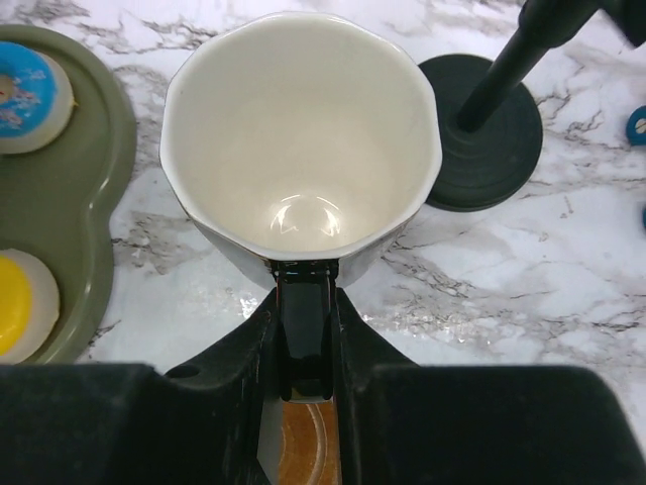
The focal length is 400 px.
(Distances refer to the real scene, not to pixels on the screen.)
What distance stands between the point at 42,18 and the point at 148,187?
15.3 cm

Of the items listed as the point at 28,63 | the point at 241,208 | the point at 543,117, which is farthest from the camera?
the point at 543,117

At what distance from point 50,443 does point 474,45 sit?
0.331 metres

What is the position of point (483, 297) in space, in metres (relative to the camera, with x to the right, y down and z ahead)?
(0.103, 0.034, 0.257)

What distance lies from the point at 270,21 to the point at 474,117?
0.157 meters

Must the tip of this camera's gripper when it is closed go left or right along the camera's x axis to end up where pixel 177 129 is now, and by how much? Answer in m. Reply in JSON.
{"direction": "left", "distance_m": 0.038}

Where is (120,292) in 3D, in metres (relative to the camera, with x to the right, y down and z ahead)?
(-0.131, 0.031, 0.252)

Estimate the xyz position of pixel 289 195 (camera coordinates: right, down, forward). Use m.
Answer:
(-0.017, -0.022, 0.180)

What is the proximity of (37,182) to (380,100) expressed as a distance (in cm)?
24.0

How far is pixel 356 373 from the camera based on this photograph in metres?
0.071

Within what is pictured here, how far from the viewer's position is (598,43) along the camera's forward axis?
0.954 ft

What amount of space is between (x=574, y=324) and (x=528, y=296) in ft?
0.114

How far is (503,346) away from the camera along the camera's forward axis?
0.252 m

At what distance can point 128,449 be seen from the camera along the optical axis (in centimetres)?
3.3

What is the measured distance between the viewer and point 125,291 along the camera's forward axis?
0.827 ft

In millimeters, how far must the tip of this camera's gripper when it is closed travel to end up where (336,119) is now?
68

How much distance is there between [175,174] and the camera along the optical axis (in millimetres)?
109

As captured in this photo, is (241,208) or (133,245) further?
(133,245)

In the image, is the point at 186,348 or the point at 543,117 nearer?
the point at 186,348

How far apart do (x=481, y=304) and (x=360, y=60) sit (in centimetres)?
18.3

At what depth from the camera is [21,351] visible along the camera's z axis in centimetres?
22.2

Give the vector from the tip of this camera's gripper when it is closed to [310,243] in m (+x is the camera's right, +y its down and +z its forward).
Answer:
(-0.001, -0.020, 0.027)

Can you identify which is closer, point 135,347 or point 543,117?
point 135,347

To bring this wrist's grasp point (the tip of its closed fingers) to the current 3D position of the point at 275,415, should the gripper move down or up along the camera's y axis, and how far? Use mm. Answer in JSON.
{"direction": "down", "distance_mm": 21}

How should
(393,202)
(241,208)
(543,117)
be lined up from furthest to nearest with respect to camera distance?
(543,117)
(241,208)
(393,202)

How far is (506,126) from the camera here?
258mm

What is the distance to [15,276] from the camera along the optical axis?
22.0 cm
